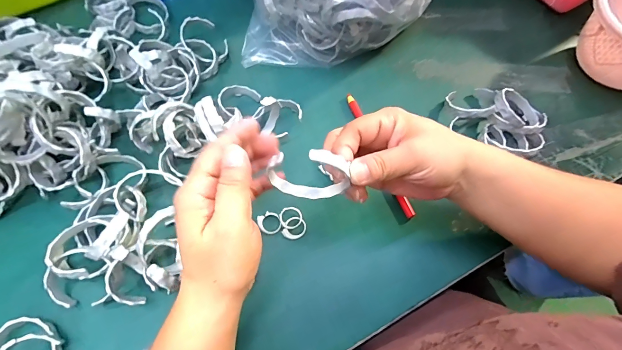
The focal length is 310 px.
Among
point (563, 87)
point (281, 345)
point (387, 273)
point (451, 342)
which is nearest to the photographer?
point (451, 342)

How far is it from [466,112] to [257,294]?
0.296 metres

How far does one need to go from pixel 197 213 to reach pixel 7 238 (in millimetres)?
256

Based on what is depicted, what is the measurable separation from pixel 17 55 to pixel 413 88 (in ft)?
1.479

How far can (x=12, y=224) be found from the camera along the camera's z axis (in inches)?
11.91

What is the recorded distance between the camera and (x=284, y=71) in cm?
40.1

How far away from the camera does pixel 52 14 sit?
1.266 feet

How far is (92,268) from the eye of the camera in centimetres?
29.1

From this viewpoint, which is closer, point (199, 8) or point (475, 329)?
point (475, 329)

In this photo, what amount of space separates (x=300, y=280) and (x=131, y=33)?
14.77 inches

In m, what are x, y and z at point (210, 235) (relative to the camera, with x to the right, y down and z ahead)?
(-0.059, 0.036, 0.181)

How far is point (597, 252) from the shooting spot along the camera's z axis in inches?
9.37

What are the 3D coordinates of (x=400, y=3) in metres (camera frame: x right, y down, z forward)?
(0.100, -0.190, 0.342)

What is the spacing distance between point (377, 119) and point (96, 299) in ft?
0.959

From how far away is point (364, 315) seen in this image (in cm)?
27.9

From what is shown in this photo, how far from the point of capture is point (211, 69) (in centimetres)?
37.8

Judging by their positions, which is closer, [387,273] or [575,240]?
[575,240]

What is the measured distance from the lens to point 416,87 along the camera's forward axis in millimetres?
395

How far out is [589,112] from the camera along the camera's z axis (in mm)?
387

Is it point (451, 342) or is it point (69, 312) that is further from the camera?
point (69, 312)

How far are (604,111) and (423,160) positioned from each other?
13.46 inches

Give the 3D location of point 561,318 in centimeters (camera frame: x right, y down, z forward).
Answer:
(16.1, 9.2, 19.7)

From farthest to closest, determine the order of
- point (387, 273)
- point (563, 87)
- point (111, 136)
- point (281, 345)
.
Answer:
point (563, 87), point (111, 136), point (387, 273), point (281, 345)
